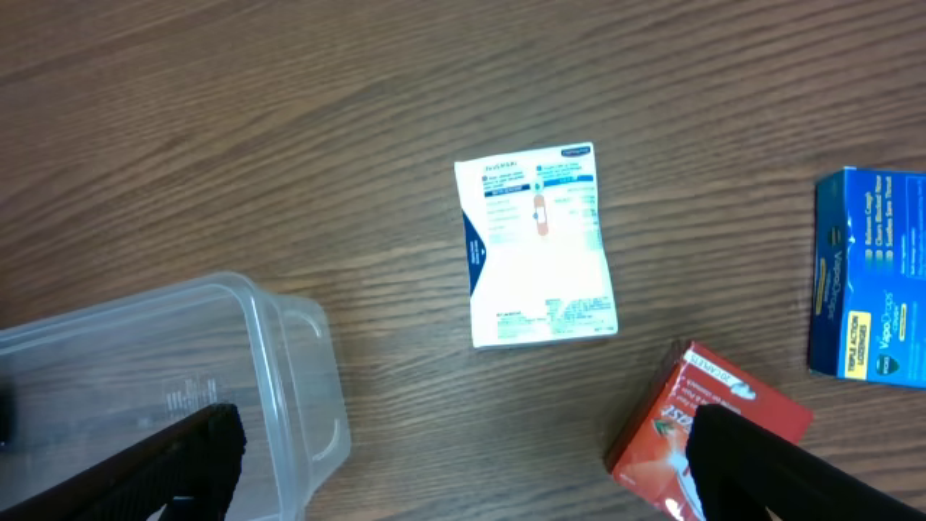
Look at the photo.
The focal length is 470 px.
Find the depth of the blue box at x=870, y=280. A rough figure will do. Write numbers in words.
Twenty-four centimetres.
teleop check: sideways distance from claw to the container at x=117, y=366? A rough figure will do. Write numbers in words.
Left by twenty-five centimetres.
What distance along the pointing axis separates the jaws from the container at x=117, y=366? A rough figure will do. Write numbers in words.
Twenty centimetres.
